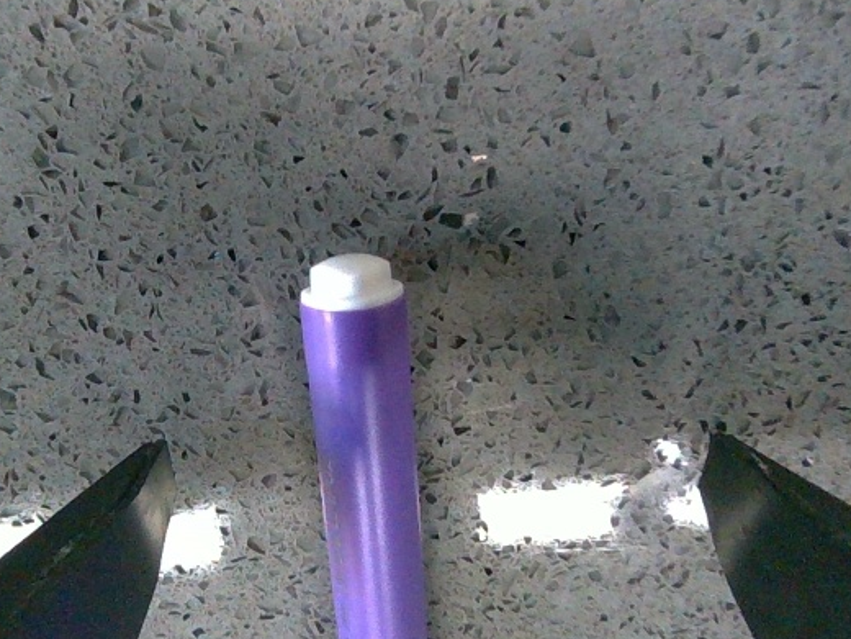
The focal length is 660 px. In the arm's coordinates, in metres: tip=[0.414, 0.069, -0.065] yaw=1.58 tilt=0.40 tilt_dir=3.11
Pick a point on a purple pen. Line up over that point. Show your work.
Purple pen: pixel (355, 308)
Going straight down, the gripper lands at: (424, 462)
Error right in the image ≈ -0.011 m
Error up in the image ≈ 0.025 m
Image right, in the arm's axes = (cos(yaw), sin(yaw)) = (cos(1.58), sin(1.58)) = (-0.009, 1.000)
Image up, in the arm's axes = (-sin(yaw), cos(yaw)) = (-1.000, -0.009)
Move = error right · image right + error up · image up = -0.011 · (-0.009, 1.000) + 0.025 · (-1.000, -0.009) = (-0.025, -0.011) m
New position = tip + move = (0.414, 0.069) + (-0.025, -0.011) = (0.389, 0.058) m
Length of the move = √((-0.025)² + (-0.011)²) = 0.027 m
Lined up to begin with (within 0.02 m)? 0.027 ≥ 0.02, so no
